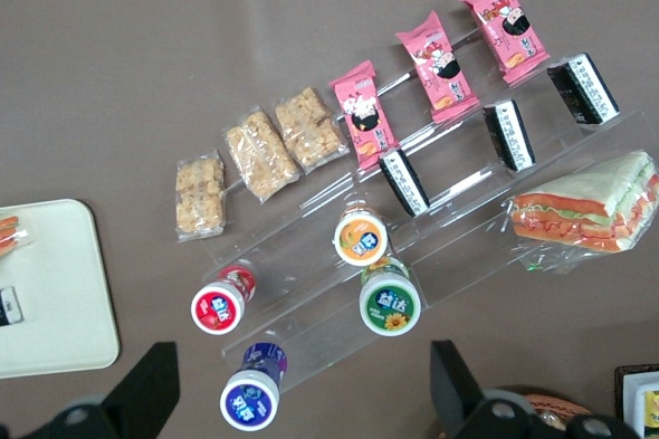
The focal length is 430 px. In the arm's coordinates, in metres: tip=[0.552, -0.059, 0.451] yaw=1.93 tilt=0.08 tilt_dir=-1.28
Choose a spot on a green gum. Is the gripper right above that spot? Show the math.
Green gum: at (390, 304)
Going straight down, the gripper lands at: (351, 211)
Gap right in the picture ≈ 0.038 m
Gap up in the picture ≈ -0.074 m
Picture right, in the arm's axes = (cos(yaw), sin(yaw)) = (cos(1.93), sin(1.93)) = (-0.352, 0.936)
Picture up, in the arm's axes = (-sin(yaw), cos(yaw)) = (-0.936, -0.352)
Move = gap right × picture right + gap up × picture up = 0.038 × (-0.352, 0.936) + (-0.074) × (-0.936, -0.352) = (0.056, 0.062) m
New position = tip + move = (0.552, -0.059) + (0.056, 0.062) = (0.608, 0.003) m
Distance to move = √(0.056² + 0.062²) = 0.084 m
Lined up (within 0.02 m)? 0.084 ≥ 0.02, so no
